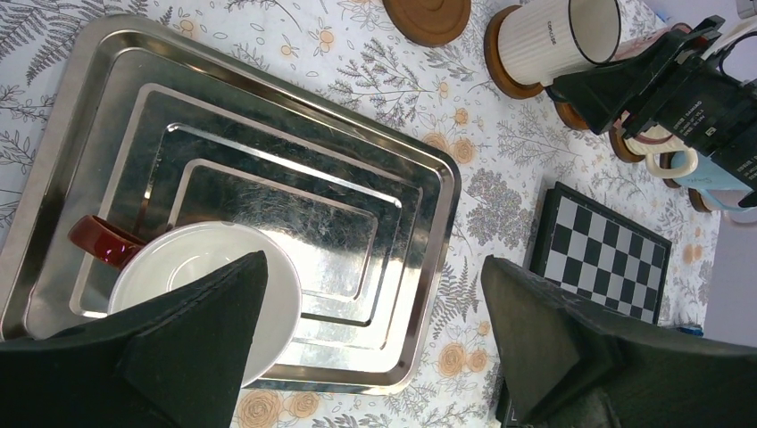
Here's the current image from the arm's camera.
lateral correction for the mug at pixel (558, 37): right
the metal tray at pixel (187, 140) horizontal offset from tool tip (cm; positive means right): -14.9
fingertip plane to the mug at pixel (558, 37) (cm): 29.5
